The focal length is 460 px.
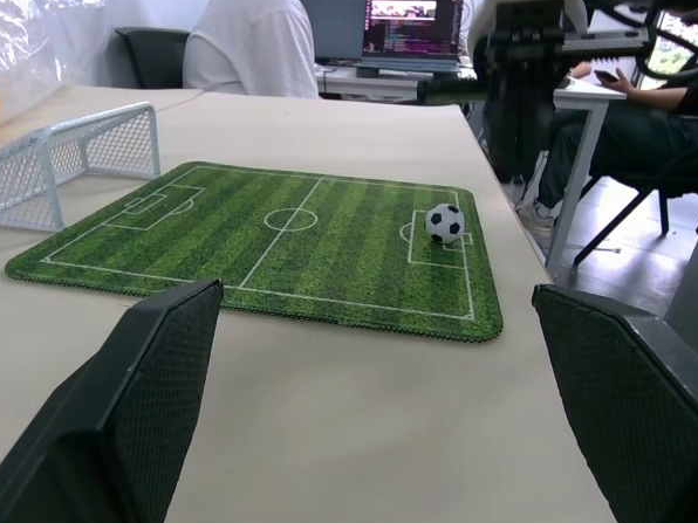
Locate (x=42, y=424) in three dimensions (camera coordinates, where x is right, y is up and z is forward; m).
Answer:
(-0.038, -0.020, 0.056)

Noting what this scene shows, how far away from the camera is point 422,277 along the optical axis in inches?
9.16

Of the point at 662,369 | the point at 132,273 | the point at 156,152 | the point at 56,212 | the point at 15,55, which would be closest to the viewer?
the point at 662,369

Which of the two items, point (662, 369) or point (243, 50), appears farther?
point (243, 50)

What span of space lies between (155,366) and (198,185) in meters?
0.29

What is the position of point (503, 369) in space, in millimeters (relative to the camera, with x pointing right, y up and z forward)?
(58, -41, 174)

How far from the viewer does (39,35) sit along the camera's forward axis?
54.0 centimetres

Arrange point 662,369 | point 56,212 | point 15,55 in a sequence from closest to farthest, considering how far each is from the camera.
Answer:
point 662,369 < point 56,212 < point 15,55

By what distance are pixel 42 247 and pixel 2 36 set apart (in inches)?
14.93

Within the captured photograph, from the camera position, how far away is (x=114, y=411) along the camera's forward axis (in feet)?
0.19

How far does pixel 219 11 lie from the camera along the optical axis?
1172mm

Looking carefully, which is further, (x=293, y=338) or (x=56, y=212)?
(x=56, y=212)

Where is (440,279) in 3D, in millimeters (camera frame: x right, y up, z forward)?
(46, -9, 232)

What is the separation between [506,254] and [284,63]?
1073mm

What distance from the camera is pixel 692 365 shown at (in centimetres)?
6.8

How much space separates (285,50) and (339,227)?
3.384 feet

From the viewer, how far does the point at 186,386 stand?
79mm

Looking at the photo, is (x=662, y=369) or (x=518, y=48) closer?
(x=662, y=369)

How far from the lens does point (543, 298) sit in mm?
100

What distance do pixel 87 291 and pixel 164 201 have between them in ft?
0.37

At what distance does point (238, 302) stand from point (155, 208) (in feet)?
0.43

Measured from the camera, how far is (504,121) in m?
0.28

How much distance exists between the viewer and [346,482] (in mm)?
129
